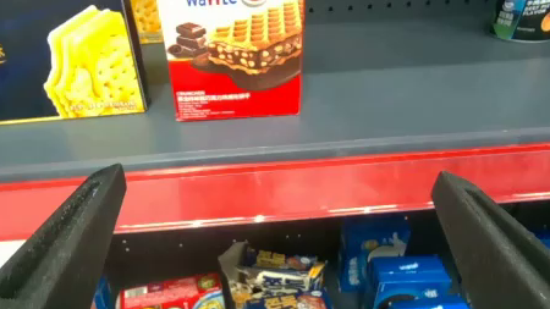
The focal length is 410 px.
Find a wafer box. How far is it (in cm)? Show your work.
Position in the image: (231, 21)
Opposite edges: (166, 50), (302, 50)
Size in pixels = 302 - 166 = 136 px
True size: about 9.4 cm
Depth = focal length * true size / size in pixels = 410 * 9.4 / 136 = 28.3 cm
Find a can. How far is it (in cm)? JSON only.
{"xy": [533, 4], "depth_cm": 40.8}
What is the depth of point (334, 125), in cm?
30.3
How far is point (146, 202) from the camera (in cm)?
26.6
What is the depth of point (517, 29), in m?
0.426
